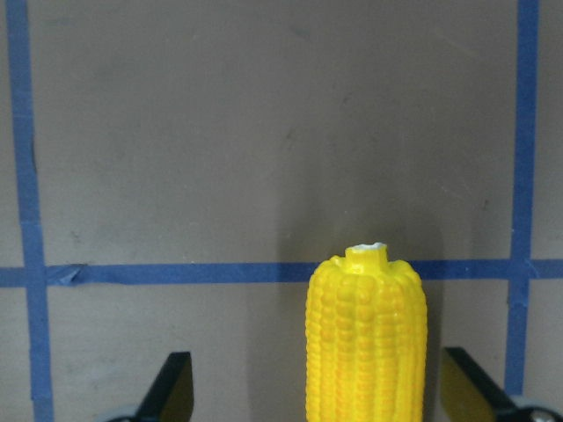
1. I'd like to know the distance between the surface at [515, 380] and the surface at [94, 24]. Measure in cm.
Roughly 26.9 cm
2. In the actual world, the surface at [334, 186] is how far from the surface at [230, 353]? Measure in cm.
Roughly 9.7 cm
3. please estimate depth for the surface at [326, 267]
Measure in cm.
Roughly 17.3 cm
